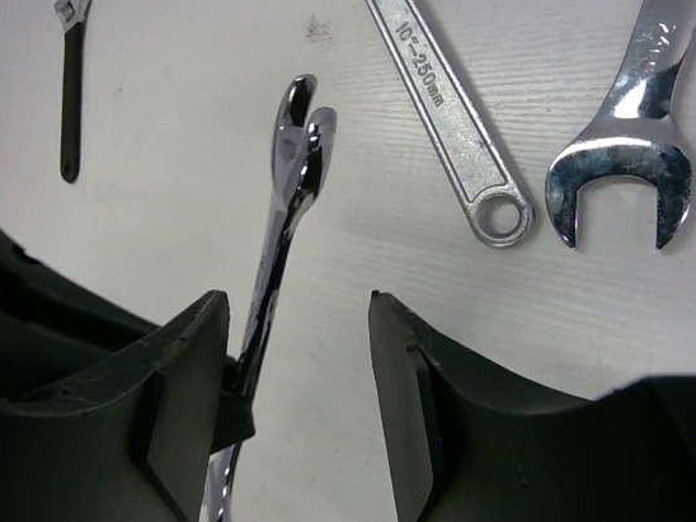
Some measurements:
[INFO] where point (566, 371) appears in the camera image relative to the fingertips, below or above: Below
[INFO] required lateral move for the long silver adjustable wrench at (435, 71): Right
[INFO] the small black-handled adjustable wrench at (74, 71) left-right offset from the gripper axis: Left by 194mm
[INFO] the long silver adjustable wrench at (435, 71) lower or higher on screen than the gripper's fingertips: Higher
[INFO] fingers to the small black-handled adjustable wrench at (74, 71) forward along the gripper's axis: 302mm
